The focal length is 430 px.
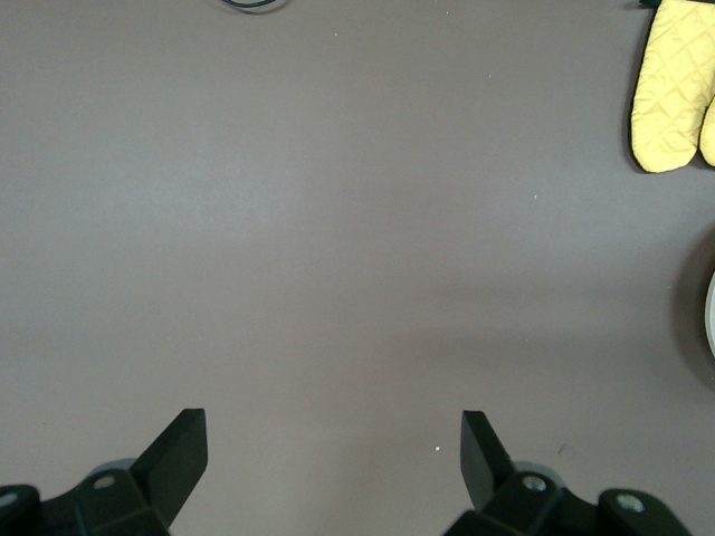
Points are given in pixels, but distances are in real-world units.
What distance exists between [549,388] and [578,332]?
0.305 feet

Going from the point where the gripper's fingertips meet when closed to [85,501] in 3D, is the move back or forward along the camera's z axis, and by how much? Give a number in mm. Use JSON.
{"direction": "back", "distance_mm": 67}

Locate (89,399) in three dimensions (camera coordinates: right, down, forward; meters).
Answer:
(-0.396, 0.185, 0.627)

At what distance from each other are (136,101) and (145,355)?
0.358 m

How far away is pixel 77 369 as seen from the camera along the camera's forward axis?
62.3 centimetres

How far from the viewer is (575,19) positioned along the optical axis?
59.2 centimetres

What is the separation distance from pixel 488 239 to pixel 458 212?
0.058 meters

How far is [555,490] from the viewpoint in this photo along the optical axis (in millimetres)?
102

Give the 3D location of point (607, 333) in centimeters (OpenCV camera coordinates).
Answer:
(36.2, 8.9, 63.3)

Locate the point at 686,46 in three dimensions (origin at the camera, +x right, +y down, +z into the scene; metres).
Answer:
(0.437, -0.304, 0.578)

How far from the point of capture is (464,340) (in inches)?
24.75

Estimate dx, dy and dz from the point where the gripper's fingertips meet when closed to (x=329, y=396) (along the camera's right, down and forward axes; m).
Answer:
(-0.037, 0.119, 0.468)

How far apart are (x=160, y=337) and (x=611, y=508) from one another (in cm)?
63.0

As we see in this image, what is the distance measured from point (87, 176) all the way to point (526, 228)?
0.622 m

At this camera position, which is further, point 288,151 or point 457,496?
point 457,496

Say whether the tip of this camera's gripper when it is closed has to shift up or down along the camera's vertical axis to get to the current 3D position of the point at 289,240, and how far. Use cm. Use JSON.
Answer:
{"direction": "up", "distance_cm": 10.8}

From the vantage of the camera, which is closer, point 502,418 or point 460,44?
point 460,44

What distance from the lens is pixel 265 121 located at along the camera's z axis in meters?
0.596

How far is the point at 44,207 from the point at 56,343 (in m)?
0.195

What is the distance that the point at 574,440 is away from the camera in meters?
0.647

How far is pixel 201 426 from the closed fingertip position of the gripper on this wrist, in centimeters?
4.8

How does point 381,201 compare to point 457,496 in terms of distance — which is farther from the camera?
point 457,496

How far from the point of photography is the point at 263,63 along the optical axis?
0.589 metres

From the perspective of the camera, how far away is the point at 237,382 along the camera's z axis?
62.8cm

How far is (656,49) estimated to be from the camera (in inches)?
22.87
